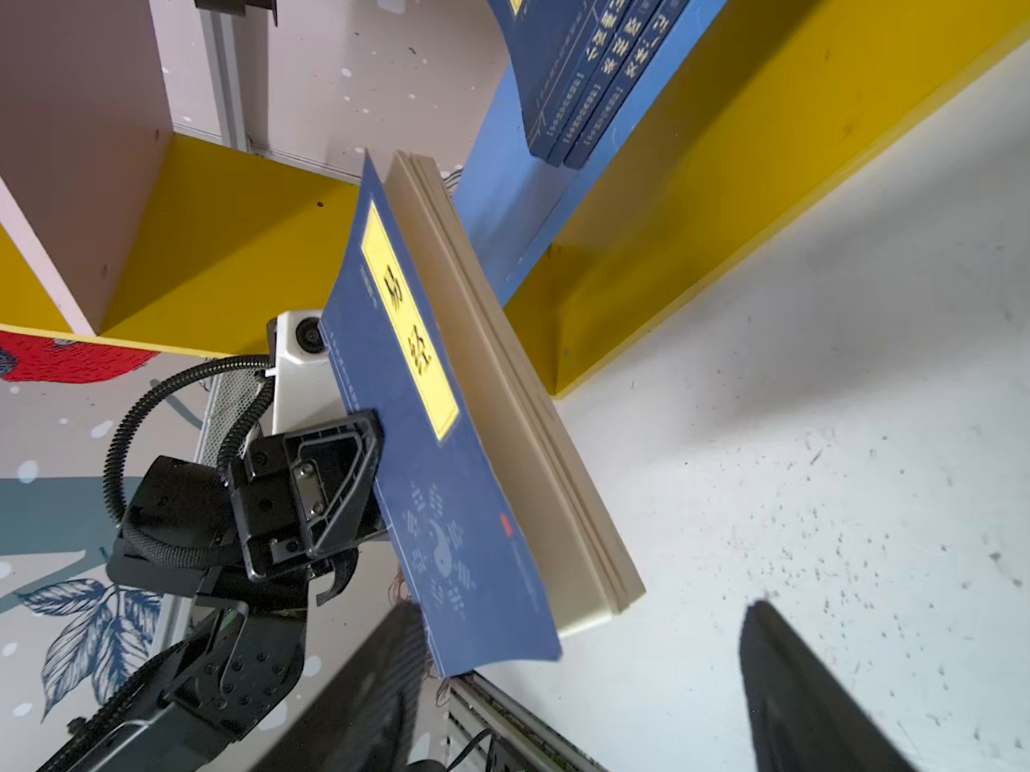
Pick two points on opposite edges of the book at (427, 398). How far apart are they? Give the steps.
True span: about 19.1 cm
Endpoints: (350, 240), (555, 657)
Apparent span = sqrt((555 - 350)^2 + (657 - 240)^2) = 465 px
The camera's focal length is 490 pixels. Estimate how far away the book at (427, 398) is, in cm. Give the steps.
Distance = focal length * true span / apparent span = 490 * 19.1 / 465 = 20.1 cm
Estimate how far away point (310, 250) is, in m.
0.473
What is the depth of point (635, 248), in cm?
44.9
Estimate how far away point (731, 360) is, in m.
0.340
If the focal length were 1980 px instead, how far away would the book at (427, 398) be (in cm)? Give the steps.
Distance = focal length * true span / apparent span = 1980 * 19.1 / 465 = 81.3 cm
